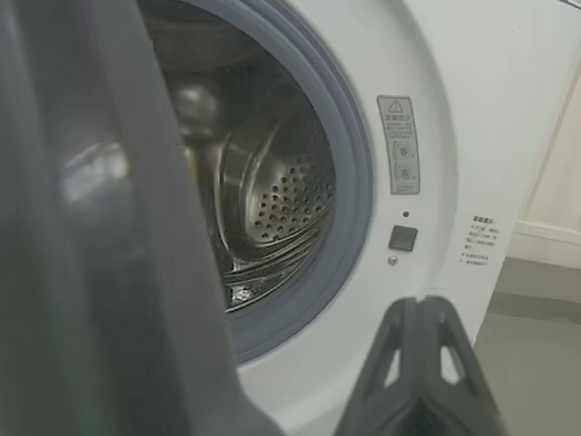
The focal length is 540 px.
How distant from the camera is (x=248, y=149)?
0.720 metres

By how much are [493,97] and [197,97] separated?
1.319ft

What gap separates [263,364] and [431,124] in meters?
0.244

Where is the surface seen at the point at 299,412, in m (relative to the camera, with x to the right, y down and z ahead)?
(0.009, 0.170, 0.489)

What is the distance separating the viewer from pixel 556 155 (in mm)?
1273

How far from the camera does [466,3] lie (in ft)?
1.168

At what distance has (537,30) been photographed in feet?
1.195

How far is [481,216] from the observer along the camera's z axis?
1.376 feet

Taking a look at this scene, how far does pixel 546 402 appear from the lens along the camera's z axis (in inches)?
38.63

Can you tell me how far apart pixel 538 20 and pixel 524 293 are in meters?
1.091

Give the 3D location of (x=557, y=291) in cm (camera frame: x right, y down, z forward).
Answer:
(70.7, 20.3, 135.1)

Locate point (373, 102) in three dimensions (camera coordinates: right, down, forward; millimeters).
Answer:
(60, -84, 397)

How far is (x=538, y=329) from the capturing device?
1.241 m

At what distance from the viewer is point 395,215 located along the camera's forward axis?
0.433 m

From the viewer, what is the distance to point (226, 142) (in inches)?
28.06
